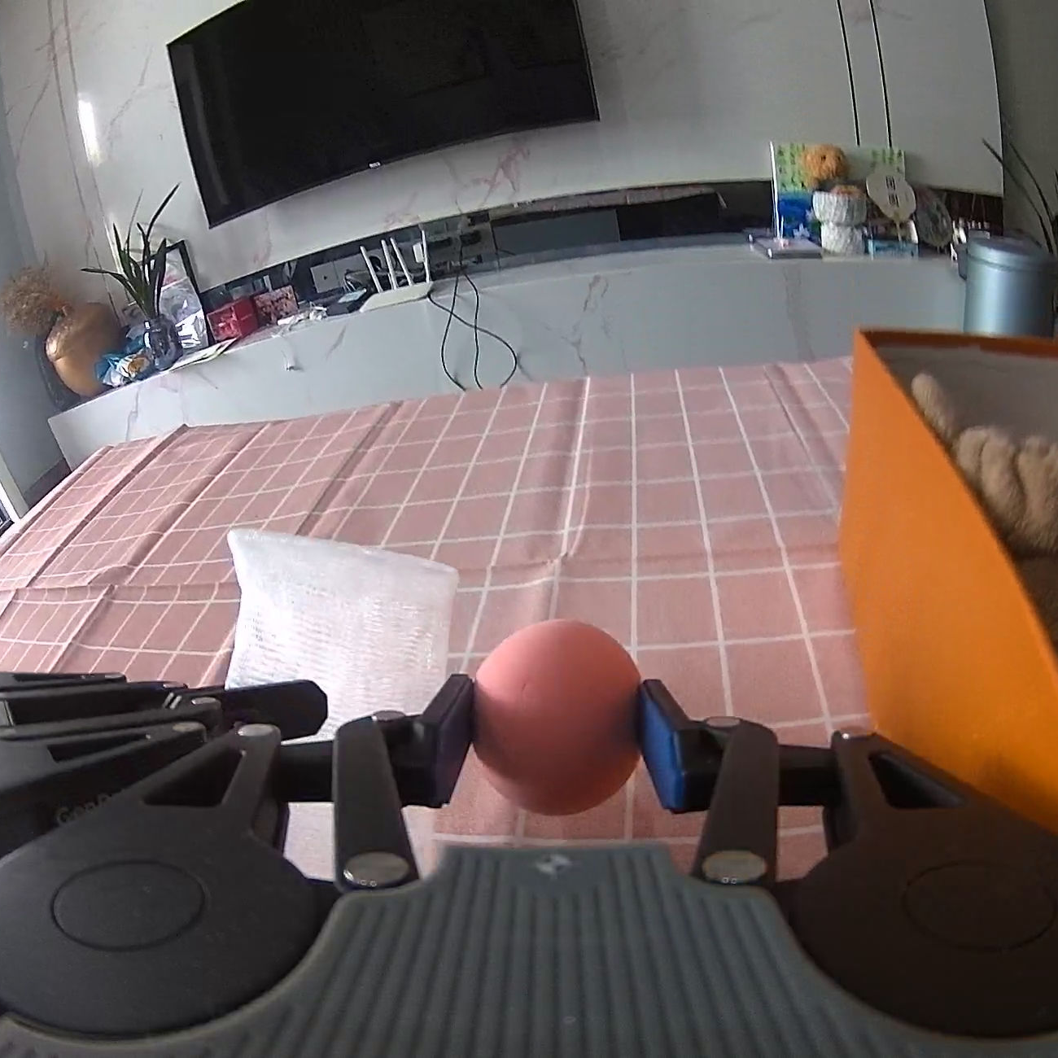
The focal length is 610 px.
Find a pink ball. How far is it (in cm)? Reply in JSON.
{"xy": [556, 744], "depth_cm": 12.2}
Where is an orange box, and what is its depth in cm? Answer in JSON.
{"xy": [1016, 714], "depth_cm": 9.0}
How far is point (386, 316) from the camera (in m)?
1.449
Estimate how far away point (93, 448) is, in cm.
183.8
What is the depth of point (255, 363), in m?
1.557
